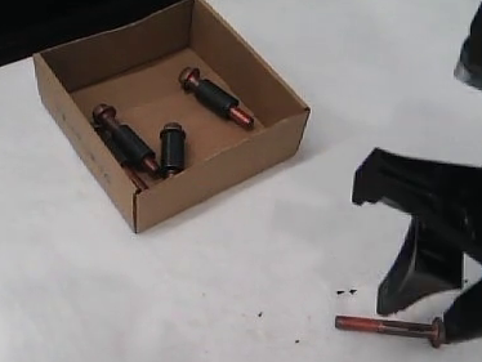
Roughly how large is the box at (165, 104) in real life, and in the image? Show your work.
Actual span ~ 15.5 cm
Edge pixels: (76, 149), (260, 57)
Apparent span = sqrt((260 - 76)**2 + (149 - 57)**2) = 206 px
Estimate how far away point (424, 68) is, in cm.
56.2
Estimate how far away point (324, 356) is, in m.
0.412
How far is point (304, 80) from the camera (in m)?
0.545
